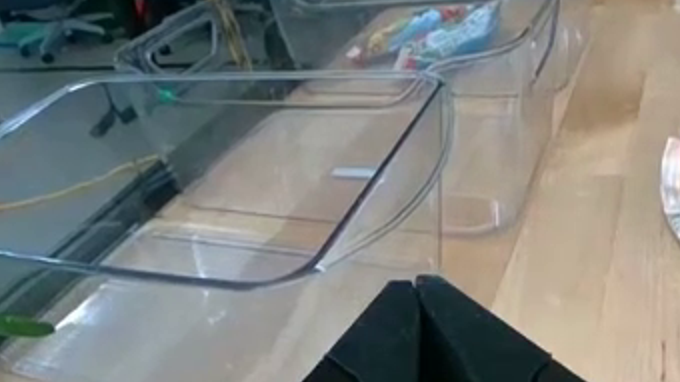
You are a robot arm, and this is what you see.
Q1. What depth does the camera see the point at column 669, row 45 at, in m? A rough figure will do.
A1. 0.52 m or so.

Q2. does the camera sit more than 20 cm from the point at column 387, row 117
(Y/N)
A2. Y

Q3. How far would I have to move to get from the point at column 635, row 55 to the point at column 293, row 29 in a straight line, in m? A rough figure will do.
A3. It comes to 0.28 m.

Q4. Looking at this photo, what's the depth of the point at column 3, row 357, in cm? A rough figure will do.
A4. Its depth is about 35 cm.

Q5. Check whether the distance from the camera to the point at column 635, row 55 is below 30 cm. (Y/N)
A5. N

